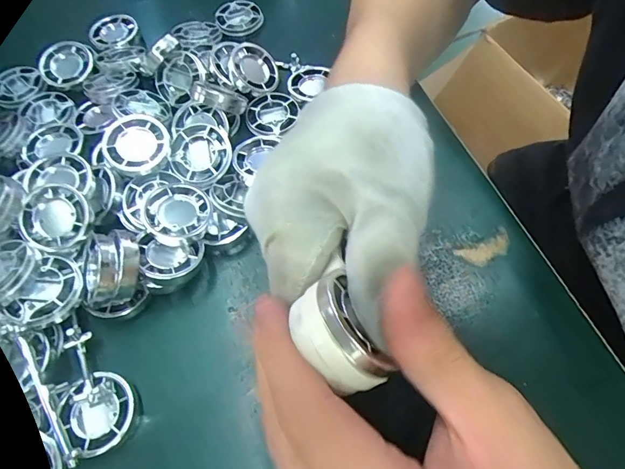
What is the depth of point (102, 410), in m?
0.20
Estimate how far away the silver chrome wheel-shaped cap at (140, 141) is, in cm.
26.1
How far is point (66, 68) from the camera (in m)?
0.32
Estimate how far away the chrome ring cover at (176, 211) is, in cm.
24.7
